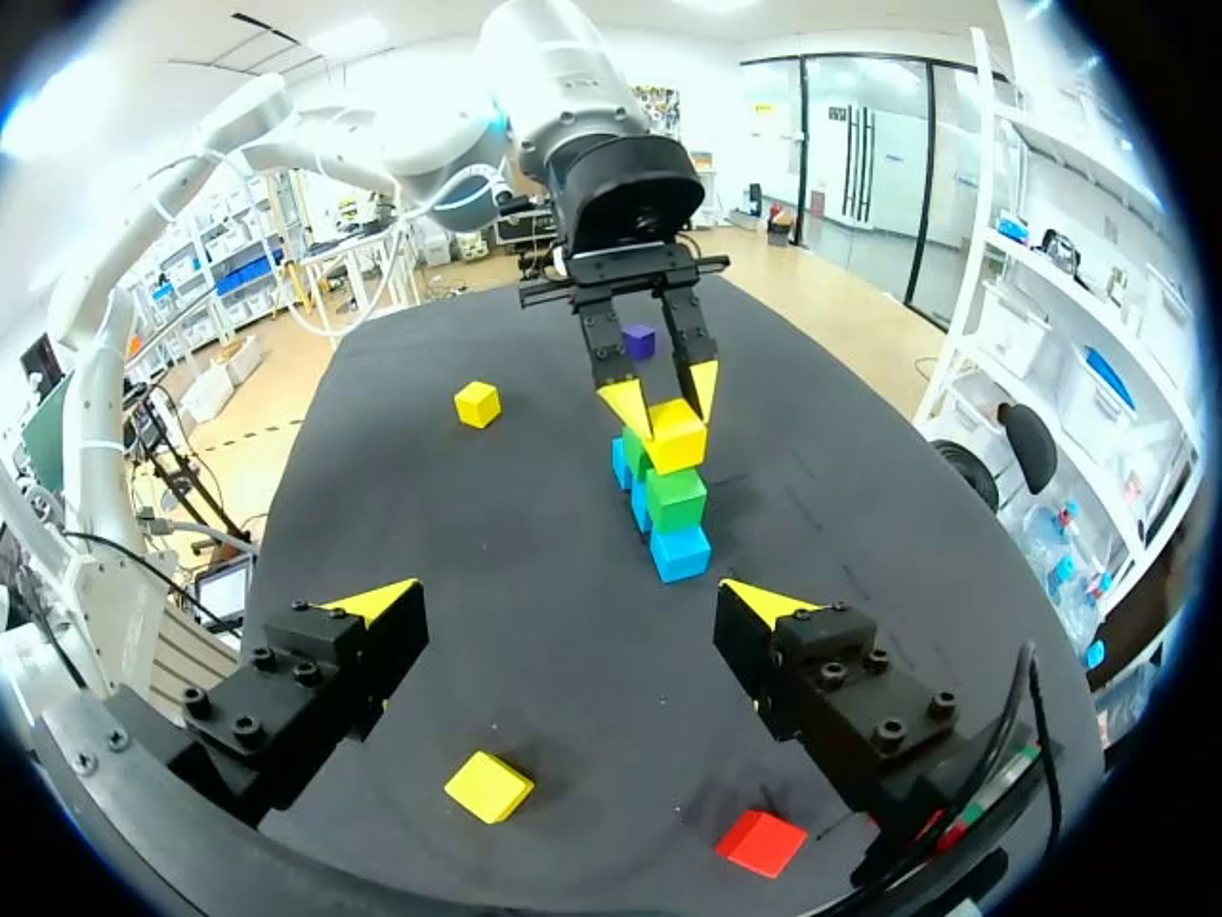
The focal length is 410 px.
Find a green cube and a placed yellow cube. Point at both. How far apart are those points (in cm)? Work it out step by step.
Green cube: at (676, 495), depth ≈ 23.0 cm
Placed yellow cube: at (680, 434), depth ≈ 22.5 cm
Difference in the image plane ≈ 3.5 cm
Depth difference = 23.0 - 22.5 = 0.5 cm
Straight-line distance = sqrt(difference in the image plane^2 + depth difference^2) = sqrt(3.5^2 + 0.5^2) = 3.5 cm
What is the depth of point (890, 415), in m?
0.360
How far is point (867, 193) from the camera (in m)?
2.551
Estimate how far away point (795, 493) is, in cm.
29.6
